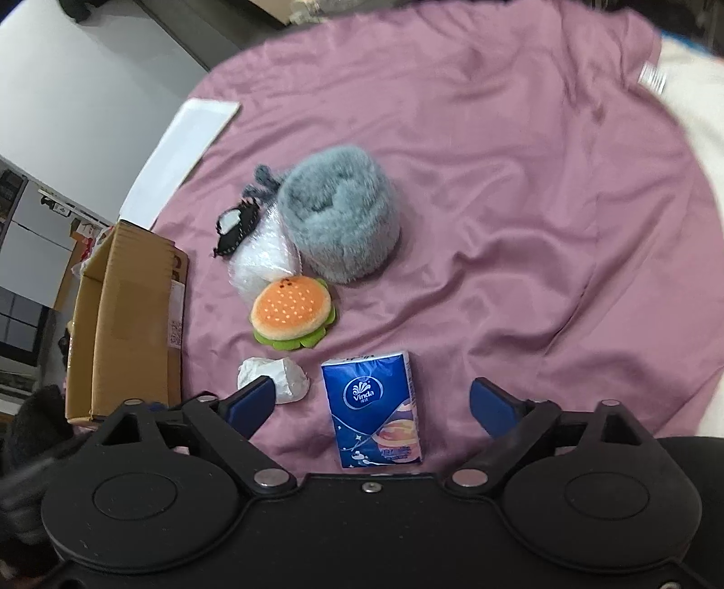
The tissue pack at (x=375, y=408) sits 0.19 metres from the camera.
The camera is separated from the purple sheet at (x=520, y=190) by 0.21 metres.
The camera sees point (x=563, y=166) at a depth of 0.20 metres.
